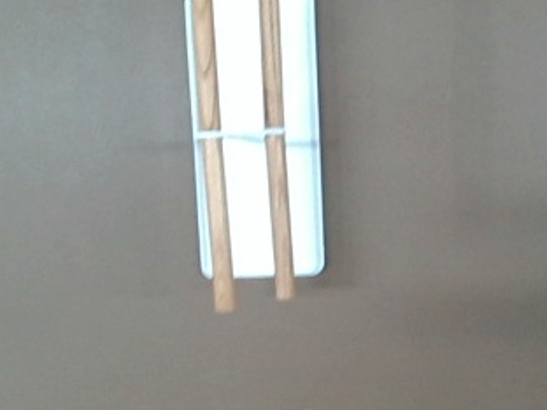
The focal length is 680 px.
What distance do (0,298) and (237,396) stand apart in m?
0.227

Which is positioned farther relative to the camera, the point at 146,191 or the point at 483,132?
the point at 146,191

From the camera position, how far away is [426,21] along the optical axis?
1.835 feet

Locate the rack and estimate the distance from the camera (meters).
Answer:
[241, 74], 0.577 meters

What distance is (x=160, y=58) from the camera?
0.587 metres

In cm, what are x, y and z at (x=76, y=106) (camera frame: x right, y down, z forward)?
(-16.6, -8.3, 59.9)

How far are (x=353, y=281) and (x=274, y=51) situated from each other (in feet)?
0.703

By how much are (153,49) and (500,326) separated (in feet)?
1.245

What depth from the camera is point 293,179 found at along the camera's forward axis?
0.575 m

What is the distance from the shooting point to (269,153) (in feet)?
1.587

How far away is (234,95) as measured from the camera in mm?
579

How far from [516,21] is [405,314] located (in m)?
0.263

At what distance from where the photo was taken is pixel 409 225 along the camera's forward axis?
0.575 metres

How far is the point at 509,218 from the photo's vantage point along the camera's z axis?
0.564 m

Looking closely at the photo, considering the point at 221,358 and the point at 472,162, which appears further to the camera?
the point at 221,358

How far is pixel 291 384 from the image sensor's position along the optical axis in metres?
0.598

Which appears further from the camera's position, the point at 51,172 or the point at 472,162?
the point at 51,172

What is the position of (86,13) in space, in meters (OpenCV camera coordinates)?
(-0.154, -0.160, 0.591)
